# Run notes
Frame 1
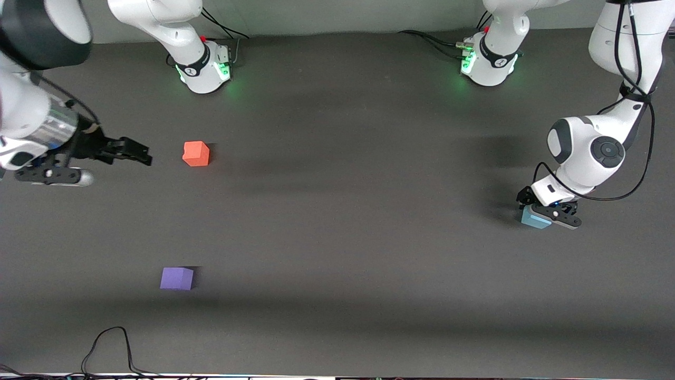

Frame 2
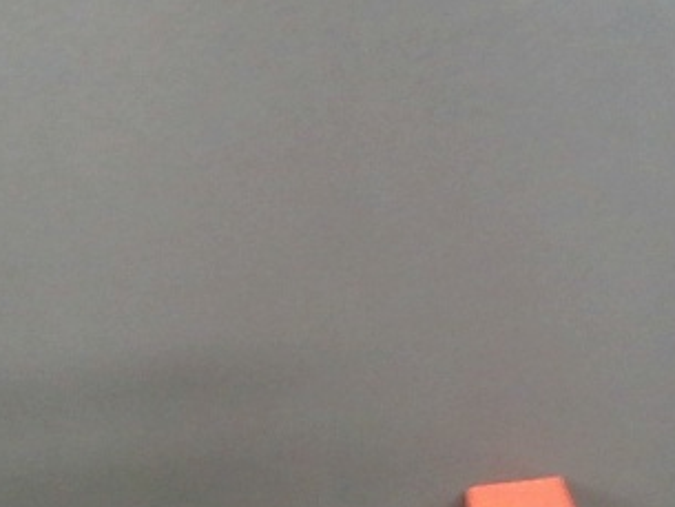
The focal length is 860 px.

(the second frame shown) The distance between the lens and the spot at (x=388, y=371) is 55.3 cm.
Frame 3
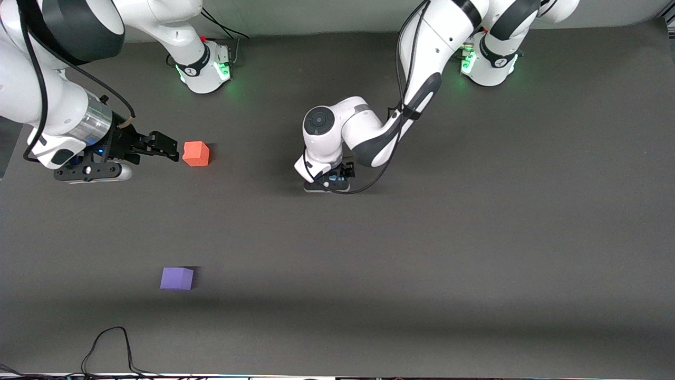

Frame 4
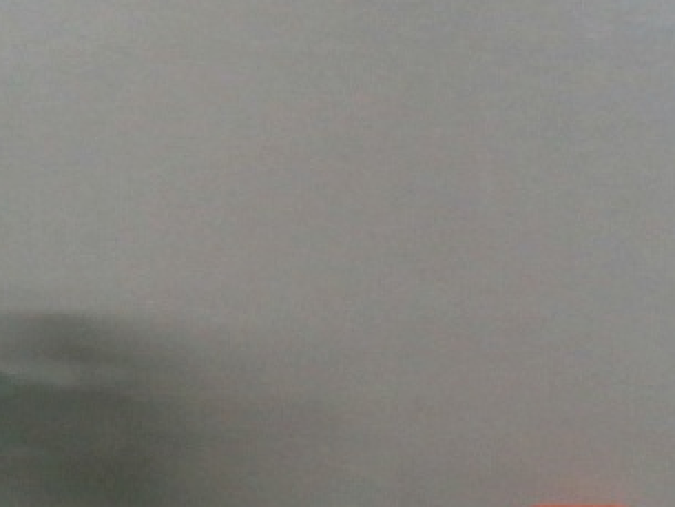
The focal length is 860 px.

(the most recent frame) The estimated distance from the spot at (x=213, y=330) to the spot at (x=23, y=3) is 23.3 cm.
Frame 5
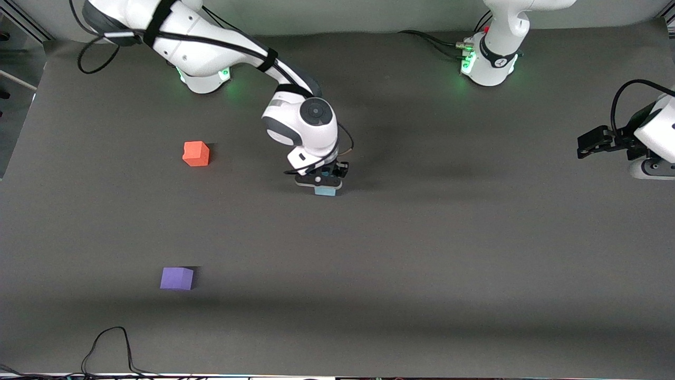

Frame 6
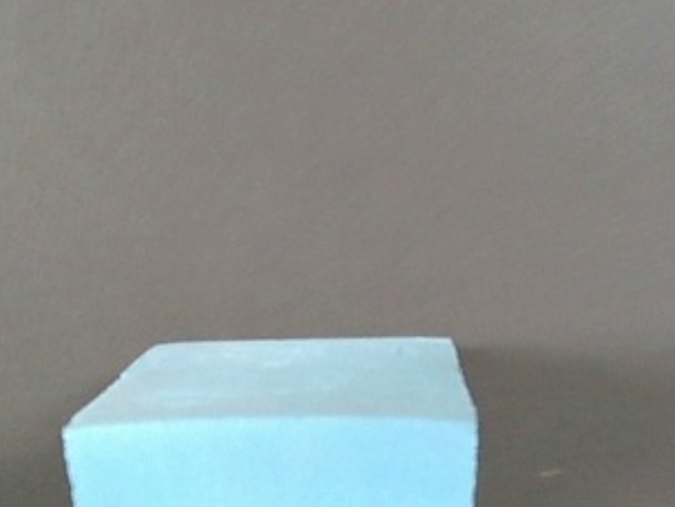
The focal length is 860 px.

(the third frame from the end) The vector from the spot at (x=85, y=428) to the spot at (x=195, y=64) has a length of 25.3 cm.
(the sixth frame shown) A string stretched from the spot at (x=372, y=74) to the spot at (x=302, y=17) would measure 2.2 cm.
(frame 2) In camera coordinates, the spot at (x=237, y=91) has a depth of 52.8 cm.
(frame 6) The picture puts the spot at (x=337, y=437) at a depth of 12.3 cm.
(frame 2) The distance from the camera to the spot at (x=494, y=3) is 50.9 cm.
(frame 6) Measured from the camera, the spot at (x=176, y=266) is 21.4 cm away.
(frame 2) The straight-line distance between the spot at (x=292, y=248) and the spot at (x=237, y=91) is 10.2 cm.
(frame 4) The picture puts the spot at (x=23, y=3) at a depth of 53.2 cm.
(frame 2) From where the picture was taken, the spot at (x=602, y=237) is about 52.9 cm away.
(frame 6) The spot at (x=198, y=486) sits 12.5 cm from the camera.
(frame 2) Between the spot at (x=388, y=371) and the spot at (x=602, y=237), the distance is 15.8 cm.
